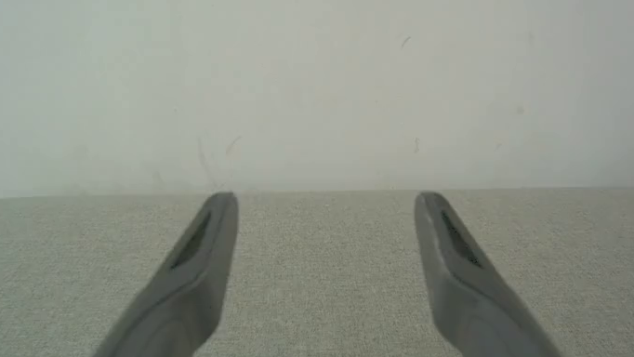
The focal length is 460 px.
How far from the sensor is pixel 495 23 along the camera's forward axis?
0.492 metres

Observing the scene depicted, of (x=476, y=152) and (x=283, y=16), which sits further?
(x=476, y=152)

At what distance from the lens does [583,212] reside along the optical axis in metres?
0.400

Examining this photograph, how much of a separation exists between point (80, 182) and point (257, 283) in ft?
1.211

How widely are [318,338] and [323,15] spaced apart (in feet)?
1.125

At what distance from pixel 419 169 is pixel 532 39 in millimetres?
204

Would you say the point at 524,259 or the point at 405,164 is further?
the point at 405,164

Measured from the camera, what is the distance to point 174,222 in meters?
0.392

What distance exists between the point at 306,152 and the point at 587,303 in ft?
1.153

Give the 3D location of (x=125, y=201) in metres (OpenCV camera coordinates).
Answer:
(-0.174, 0.020, 0.434)

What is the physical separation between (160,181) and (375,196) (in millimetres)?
287

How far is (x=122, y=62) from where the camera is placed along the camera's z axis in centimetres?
50.3

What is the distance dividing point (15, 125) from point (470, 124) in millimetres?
533

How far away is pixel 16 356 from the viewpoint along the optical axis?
0.262 m

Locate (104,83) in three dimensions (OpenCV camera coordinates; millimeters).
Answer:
(-235, -106, 514)

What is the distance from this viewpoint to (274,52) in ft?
1.648

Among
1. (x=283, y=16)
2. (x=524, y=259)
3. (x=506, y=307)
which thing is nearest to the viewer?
(x=506, y=307)

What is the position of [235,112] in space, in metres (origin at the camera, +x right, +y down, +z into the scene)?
(-0.094, -0.076, 0.536)

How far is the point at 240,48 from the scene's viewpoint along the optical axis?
49.9 cm

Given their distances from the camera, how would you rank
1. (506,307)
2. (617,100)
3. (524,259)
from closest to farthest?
(506,307) → (524,259) → (617,100)

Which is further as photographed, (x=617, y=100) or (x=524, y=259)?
(x=617, y=100)

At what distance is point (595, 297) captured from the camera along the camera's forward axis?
292mm

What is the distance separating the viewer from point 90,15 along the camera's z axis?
47.6cm
